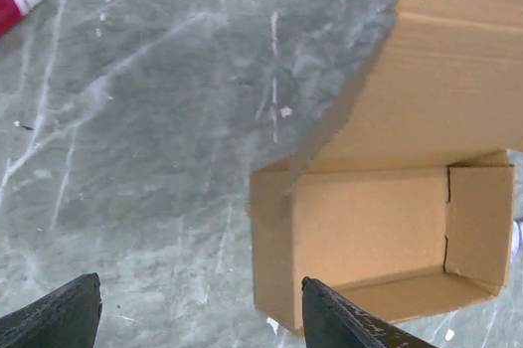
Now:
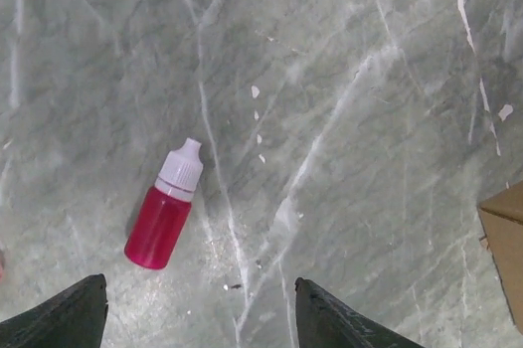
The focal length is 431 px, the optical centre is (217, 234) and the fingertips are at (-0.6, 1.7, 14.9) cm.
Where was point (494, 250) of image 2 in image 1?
[252, 218]
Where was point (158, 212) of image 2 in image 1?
out of view
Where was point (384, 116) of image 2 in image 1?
[202, 61]
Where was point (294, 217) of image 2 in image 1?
[104, 96]
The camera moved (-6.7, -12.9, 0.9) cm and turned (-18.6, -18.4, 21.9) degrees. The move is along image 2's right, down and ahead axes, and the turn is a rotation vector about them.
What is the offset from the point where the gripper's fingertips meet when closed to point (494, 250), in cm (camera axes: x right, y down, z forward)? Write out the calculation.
Match in image 1: (252, 218)
Lens distortion: small
With the camera's turn undone = (252, 218) rotated by (18.6, 18.4, -21.9) degrees = (367, 22)
Disparity in y = 22 - 250 = -228 px
Pixels from centre = 22 - 234 = -212 px
Depth = (focal length * move down - pixels from centre * move ahead) / disparity = (431 * (-12.9) - (-212) * 0.9) / (-228) = (-5559.9 - (-190.8)) / (-228) = -5369.1 / (-228) = 23.5 cm
Right of the camera ≈ 15.3 cm
Down from the camera ≈ 0.9 cm
Offset = (right, down, depth) - fingertips = (15.3, 0.9, 23.5) - (-0.6, 1.7, 14.9) = (15.9, -0.8, 8.6) cm
Between the fingers? no
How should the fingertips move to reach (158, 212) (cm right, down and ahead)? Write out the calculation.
Match in image 1: out of view, so can't triangulate
Depth ≈ 18.3 cm
Right of the camera = (x - centre x) * depth / focal length = (158 - 217) * 18.3 / 431 = -2.5 cm
Down from the camera = (y - centre y) * depth / focal length = (212 - 234) * 18.3 / 431 = -0.9 cm
Offset = (right, down, depth) - fingertips = (-2.5, -0.9, 18.3) - (-0.6, 1.7, 14.9) = (-1.9, -2.6, 3.4) cm
Between the fingers? no
